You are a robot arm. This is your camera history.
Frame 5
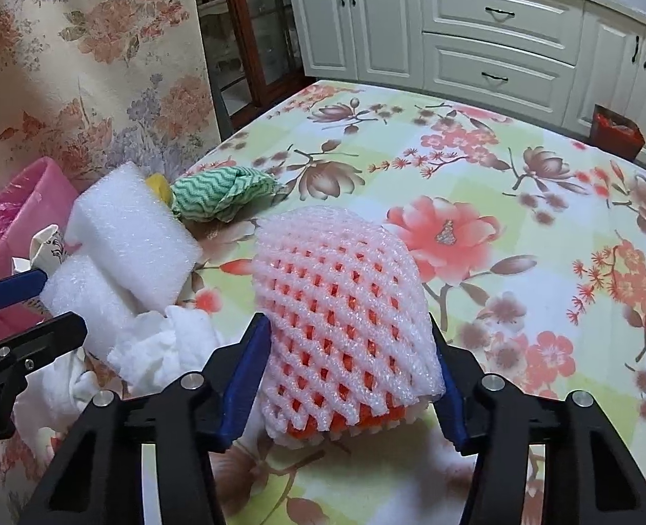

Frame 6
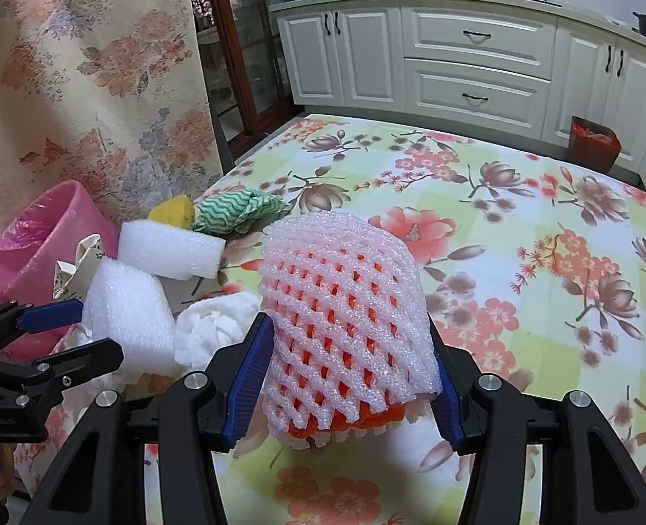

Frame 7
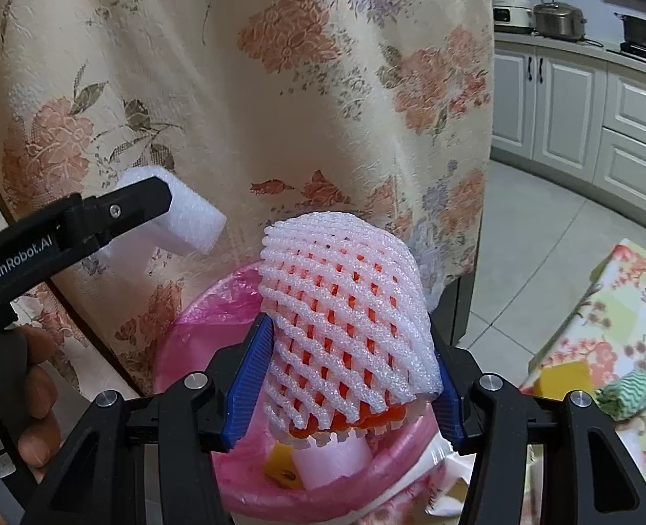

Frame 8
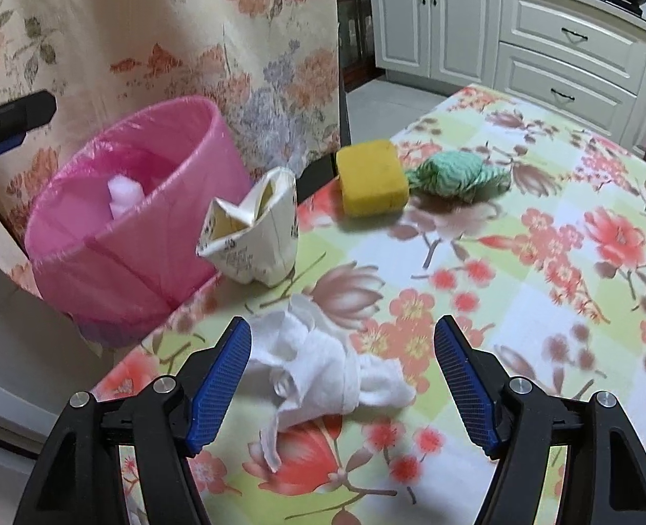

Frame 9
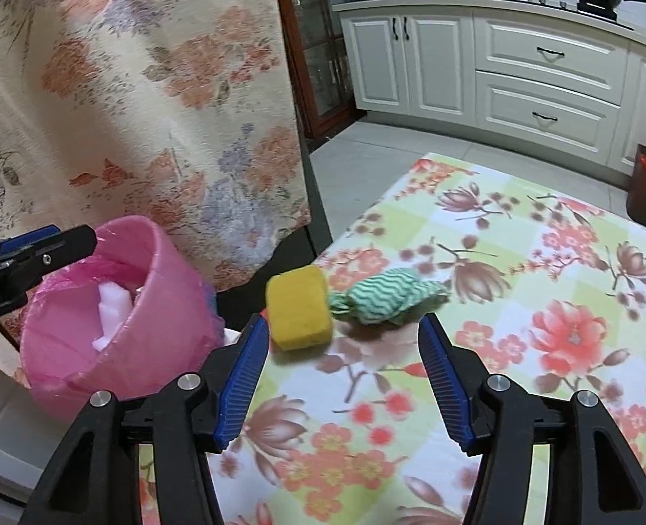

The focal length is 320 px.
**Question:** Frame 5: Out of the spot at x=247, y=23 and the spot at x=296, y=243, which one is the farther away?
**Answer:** The spot at x=247, y=23

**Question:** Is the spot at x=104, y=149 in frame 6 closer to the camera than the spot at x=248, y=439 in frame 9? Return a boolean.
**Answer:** False

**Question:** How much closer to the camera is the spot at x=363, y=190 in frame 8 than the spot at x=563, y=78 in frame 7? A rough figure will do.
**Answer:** 74 cm

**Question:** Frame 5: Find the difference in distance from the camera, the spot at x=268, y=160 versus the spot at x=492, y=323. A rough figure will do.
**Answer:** 13 cm

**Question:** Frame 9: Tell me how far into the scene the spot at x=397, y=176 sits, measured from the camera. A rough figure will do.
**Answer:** 142 cm

